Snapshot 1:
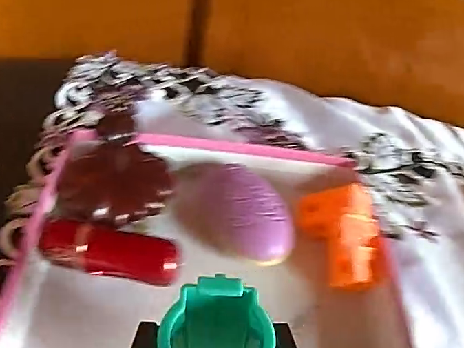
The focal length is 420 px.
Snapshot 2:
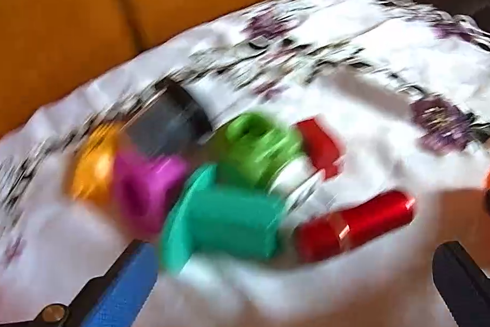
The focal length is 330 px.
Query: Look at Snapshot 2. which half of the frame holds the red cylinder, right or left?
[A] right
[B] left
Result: A
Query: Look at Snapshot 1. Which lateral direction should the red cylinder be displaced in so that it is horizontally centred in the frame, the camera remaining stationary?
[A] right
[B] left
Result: A
